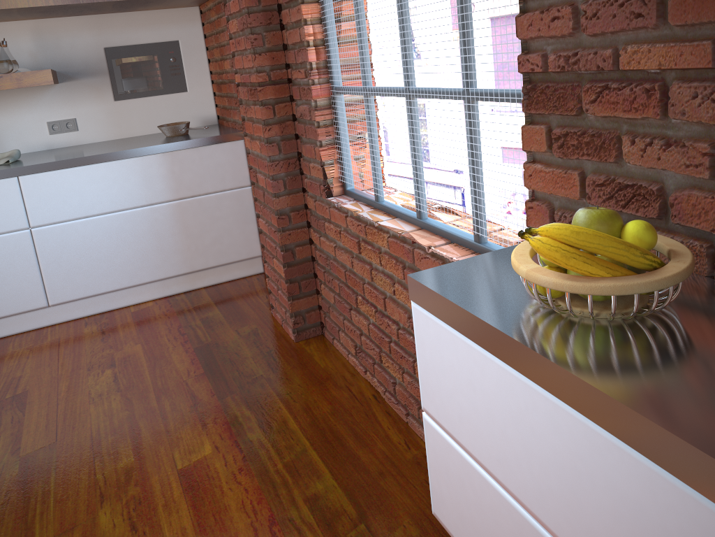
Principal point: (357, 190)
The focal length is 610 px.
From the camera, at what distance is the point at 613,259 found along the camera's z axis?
2.57ft

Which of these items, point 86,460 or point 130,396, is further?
point 130,396

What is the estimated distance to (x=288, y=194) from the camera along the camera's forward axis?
2653 millimetres

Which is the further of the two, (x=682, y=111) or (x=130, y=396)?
(x=130, y=396)

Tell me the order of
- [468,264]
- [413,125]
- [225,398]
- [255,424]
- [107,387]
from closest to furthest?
[468,264] < [413,125] < [255,424] < [225,398] < [107,387]

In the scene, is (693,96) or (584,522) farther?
(693,96)

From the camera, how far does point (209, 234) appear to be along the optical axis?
139 inches

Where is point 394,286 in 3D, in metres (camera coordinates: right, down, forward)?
(0.12, 0.31, 1.97)

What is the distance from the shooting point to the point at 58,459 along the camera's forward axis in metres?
2.11

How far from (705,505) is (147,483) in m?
1.80

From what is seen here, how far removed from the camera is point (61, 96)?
12.3 ft

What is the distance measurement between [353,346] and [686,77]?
1824mm

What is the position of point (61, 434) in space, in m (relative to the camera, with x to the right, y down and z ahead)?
(-1.09, 0.89, 2.26)

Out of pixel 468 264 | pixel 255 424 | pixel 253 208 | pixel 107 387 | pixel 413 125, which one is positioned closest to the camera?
pixel 468 264

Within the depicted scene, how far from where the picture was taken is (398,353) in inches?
80.5

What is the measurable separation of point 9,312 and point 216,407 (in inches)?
61.1

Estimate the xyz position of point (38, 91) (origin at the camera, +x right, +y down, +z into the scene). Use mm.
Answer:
(-1926, -601, 3705)

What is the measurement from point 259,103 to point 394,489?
153 centimetres

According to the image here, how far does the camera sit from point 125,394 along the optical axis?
8.18ft

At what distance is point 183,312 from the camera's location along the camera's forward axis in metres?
3.26

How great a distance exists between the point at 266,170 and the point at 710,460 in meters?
2.25

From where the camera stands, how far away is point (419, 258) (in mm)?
1755

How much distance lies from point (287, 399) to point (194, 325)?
0.95 m
